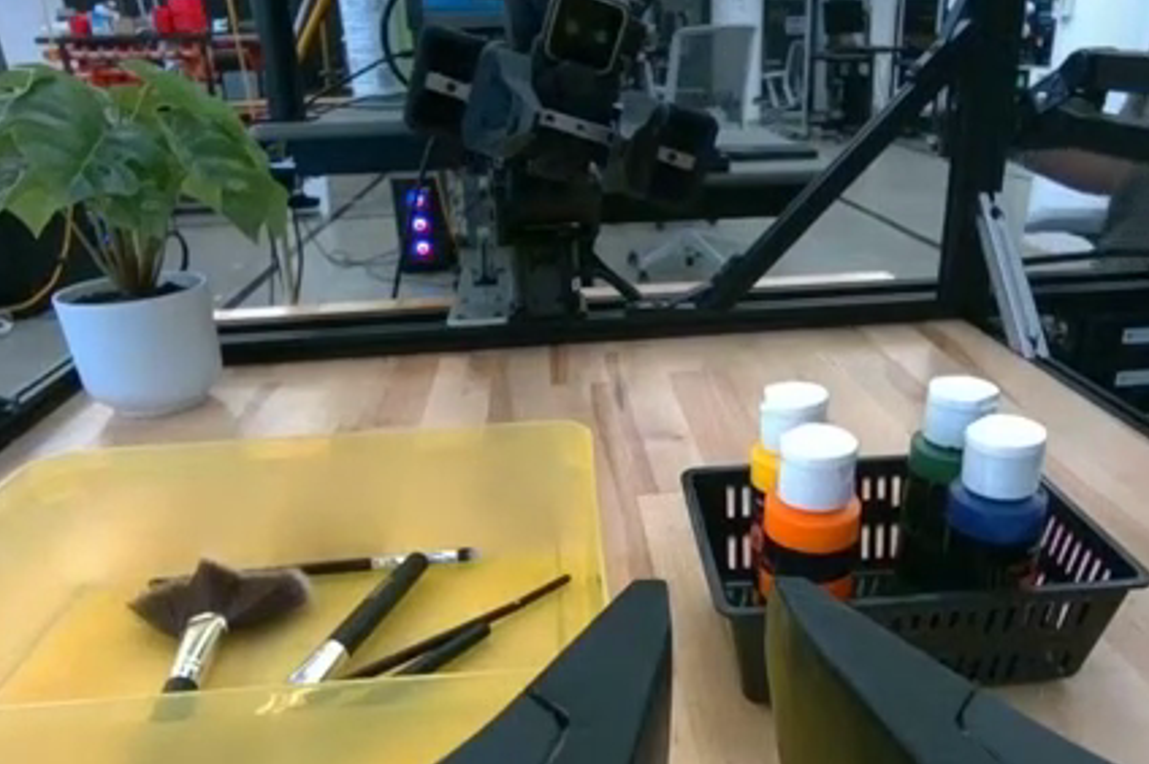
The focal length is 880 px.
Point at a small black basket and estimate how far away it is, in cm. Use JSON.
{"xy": [1017, 638], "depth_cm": 31.8}
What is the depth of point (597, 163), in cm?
55.8
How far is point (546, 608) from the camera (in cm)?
39.1
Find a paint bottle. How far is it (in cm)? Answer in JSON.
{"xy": [811, 507], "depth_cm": 30.2}
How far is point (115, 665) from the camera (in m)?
0.360
